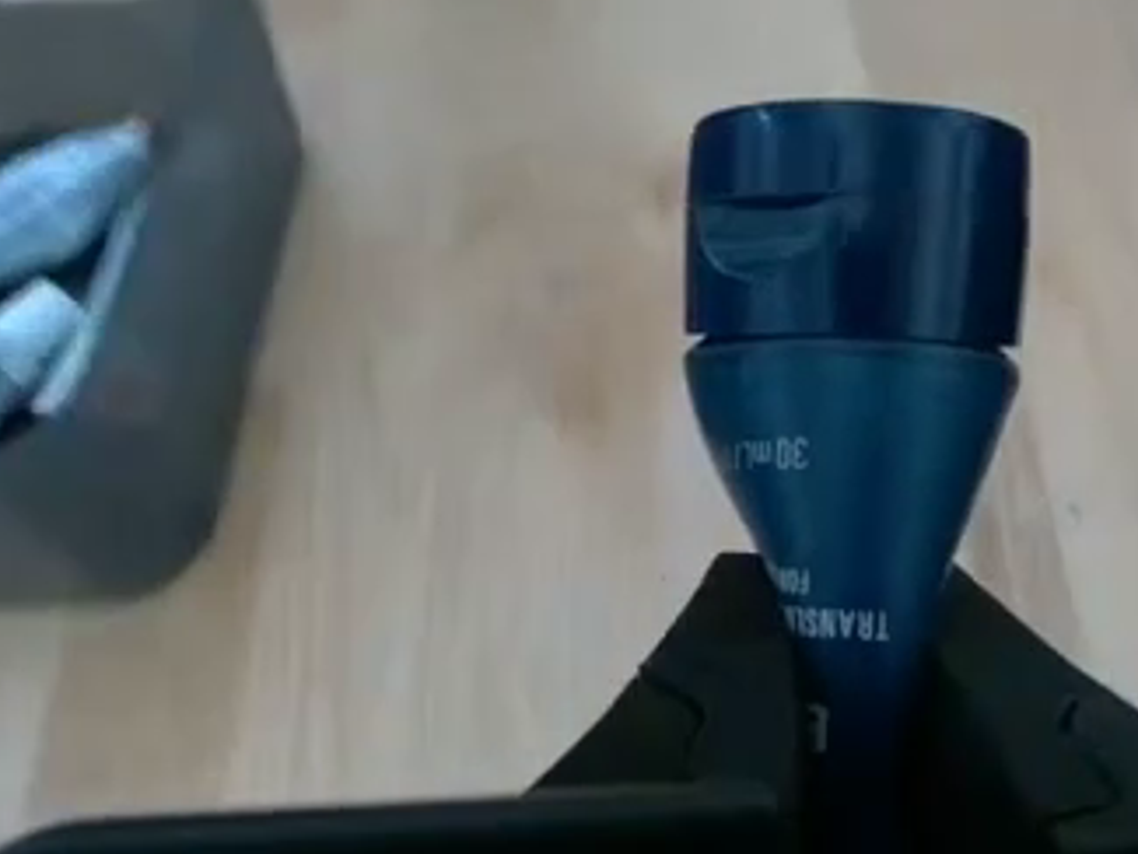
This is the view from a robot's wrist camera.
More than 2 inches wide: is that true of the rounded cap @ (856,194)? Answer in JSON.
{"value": false}
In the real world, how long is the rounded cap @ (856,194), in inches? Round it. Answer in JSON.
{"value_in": 1}
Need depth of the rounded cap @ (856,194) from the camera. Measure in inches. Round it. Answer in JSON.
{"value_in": 3}
